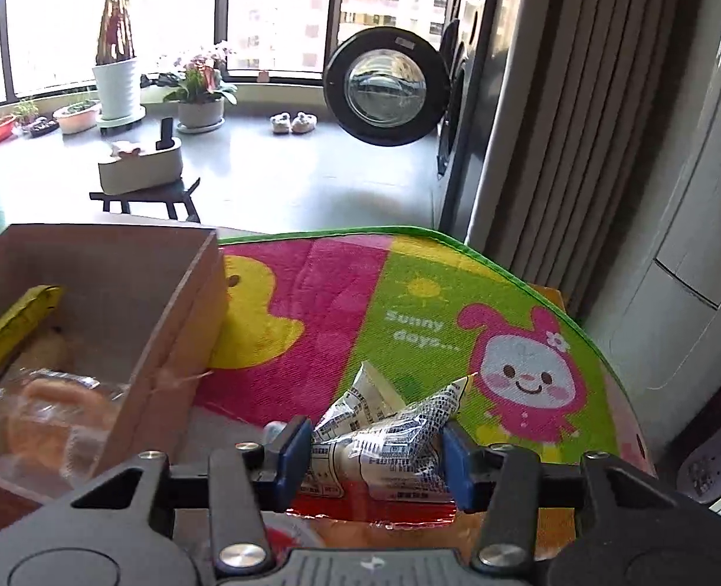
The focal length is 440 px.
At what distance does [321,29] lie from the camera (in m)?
2.223

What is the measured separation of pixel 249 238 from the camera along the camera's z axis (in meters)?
0.388

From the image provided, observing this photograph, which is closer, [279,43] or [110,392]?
[110,392]

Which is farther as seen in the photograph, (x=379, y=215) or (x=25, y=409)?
(x=379, y=215)

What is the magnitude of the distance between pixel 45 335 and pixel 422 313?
0.278m

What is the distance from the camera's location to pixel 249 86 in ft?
7.809

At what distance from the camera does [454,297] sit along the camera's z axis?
0.342 metres

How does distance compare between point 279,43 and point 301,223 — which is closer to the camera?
point 301,223

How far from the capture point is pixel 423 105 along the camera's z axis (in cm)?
162.6

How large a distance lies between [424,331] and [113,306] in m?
0.231

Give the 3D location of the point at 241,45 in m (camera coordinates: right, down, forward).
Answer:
(-0.728, -1.517, 2.316)

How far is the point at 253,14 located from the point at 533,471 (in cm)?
278.8

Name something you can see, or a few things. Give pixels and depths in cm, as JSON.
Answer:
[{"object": "cartoon mat", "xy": [426, 308], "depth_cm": 33.0}, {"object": "crinkled white printed snack packet", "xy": [385, 432], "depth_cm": 13.0}, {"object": "box", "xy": [173, 337], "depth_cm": 21.7}, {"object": "curtain", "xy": [562, 131], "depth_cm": 69.3}]

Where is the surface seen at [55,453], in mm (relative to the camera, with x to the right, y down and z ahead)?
(-152, 76, 169)

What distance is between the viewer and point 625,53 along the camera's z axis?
57.5 cm

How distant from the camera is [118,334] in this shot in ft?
0.909

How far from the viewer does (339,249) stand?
38.3cm

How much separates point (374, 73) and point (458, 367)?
1.634 m
